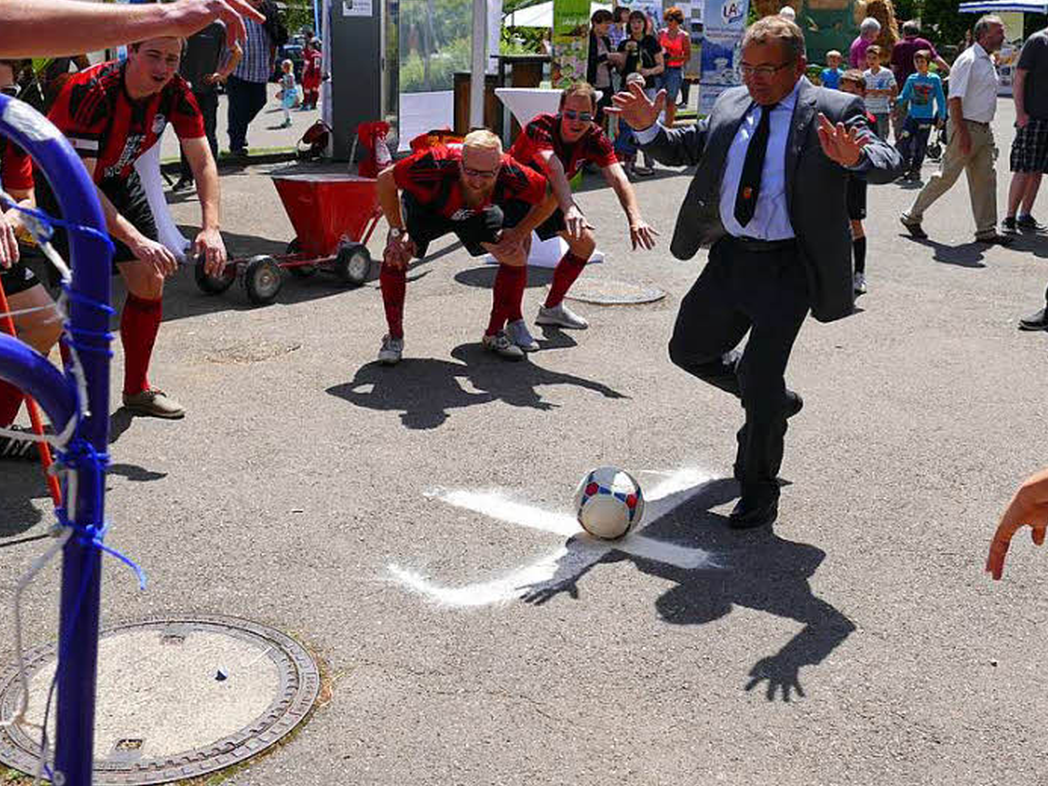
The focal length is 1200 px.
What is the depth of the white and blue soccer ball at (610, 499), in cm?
457.0
